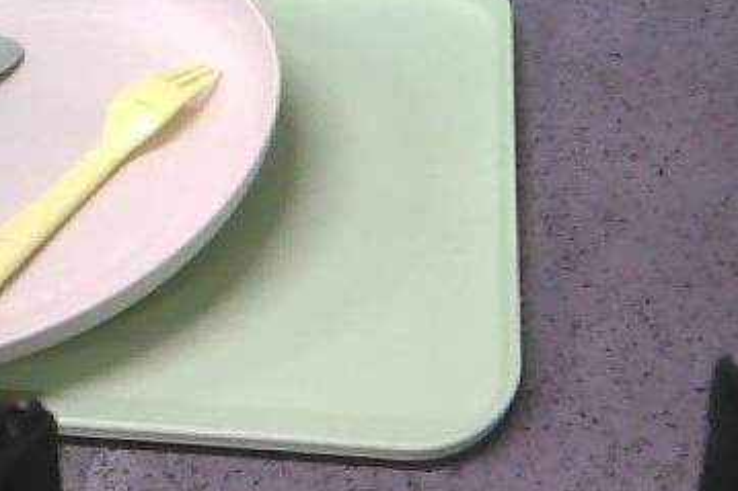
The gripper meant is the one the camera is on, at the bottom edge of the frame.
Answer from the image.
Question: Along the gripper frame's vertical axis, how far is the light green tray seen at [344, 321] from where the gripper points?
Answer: 0.087 m down

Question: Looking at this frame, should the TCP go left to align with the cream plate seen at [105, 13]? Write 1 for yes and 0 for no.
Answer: 1

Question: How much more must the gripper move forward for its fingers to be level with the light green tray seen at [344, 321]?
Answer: 0.200 m

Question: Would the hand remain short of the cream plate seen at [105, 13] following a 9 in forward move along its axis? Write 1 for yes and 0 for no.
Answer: 1

